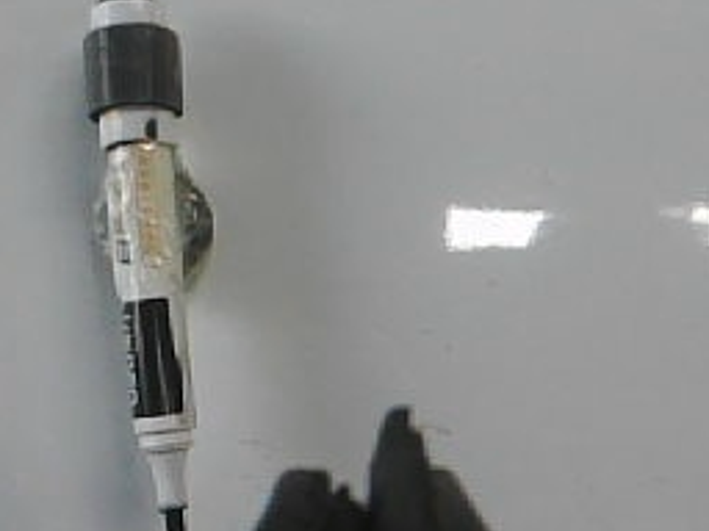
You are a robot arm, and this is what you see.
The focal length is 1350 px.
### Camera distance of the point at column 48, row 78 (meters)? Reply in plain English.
The point at column 48, row 78 sits about 0.365m away.

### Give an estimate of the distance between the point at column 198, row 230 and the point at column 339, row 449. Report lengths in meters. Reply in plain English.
That's roughly 0.068m.

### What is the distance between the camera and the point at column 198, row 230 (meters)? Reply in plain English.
I'd estimate 0.349m.

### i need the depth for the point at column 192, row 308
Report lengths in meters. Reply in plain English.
0.359m.

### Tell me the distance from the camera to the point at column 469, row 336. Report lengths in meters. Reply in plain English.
Looks like 0.358m.

